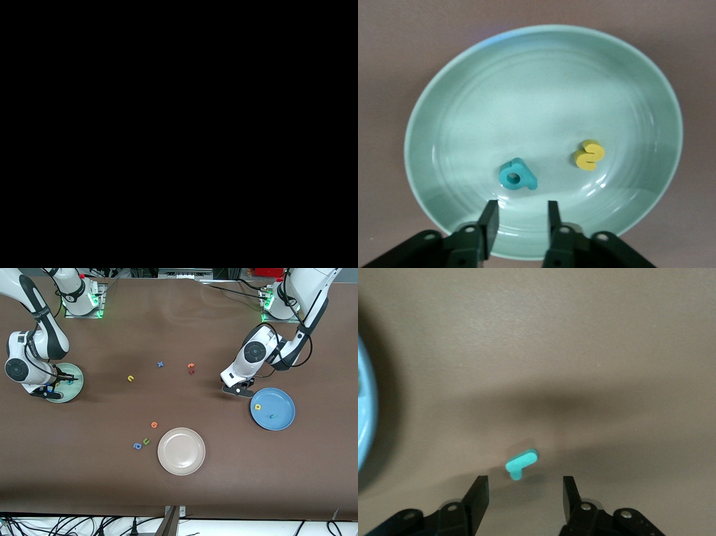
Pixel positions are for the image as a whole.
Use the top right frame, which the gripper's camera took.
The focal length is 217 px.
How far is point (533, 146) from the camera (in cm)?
17.4
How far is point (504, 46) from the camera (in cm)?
12.3
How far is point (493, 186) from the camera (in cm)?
18.8
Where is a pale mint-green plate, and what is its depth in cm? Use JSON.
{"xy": [543, 84], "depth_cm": 15.1}
